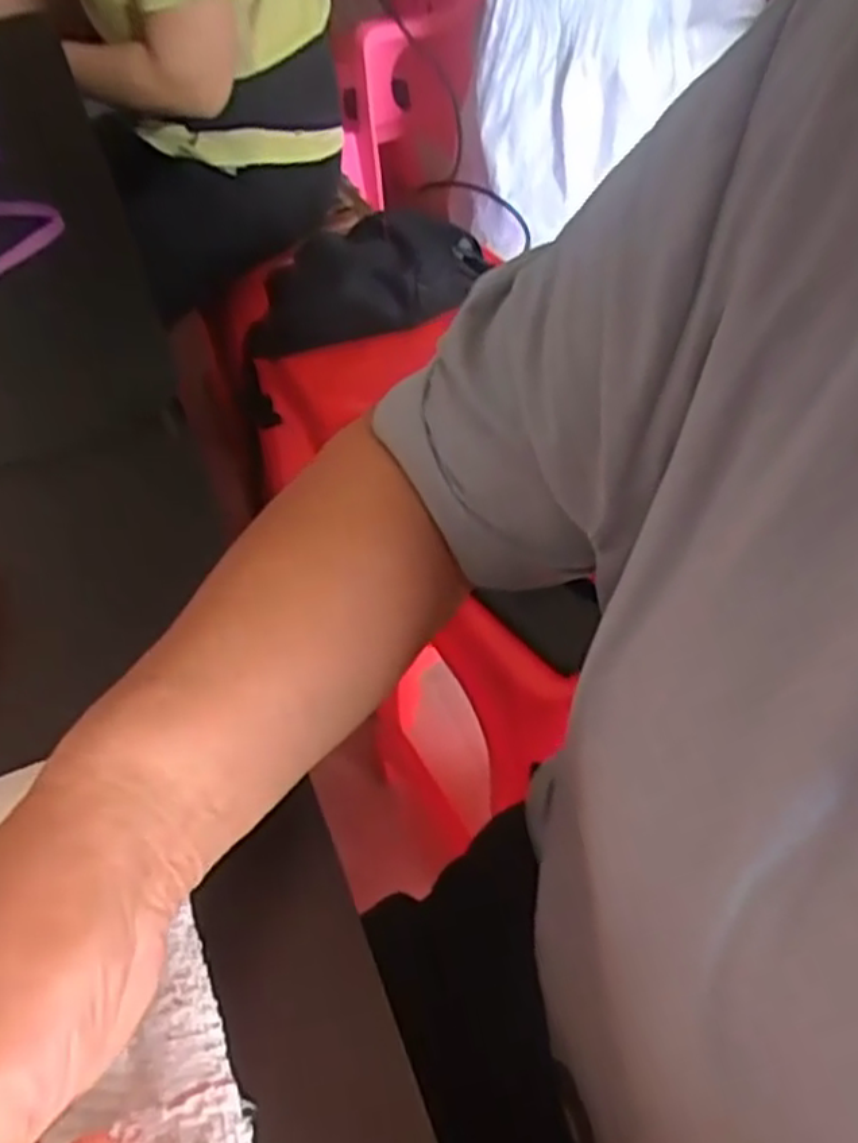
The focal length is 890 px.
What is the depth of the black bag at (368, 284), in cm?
98.0
